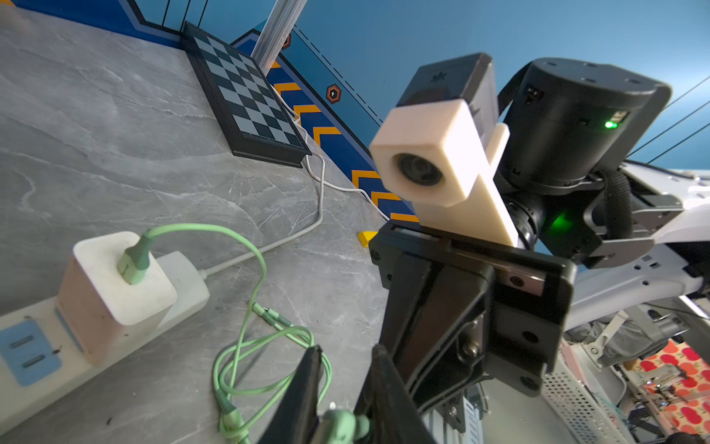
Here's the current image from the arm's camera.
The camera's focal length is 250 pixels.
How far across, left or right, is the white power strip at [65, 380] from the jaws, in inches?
6 inches to the left
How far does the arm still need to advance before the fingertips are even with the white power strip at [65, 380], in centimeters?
approximately 3 centimeters
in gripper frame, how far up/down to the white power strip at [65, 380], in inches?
2 inches down
